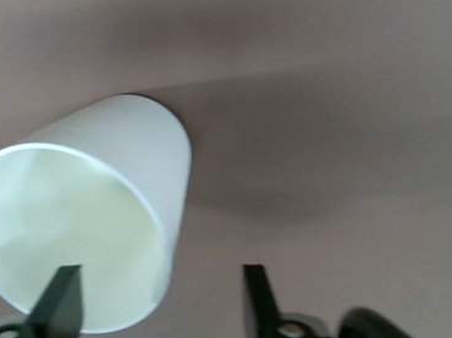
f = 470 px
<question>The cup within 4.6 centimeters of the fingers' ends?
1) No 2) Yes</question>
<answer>1</answer>
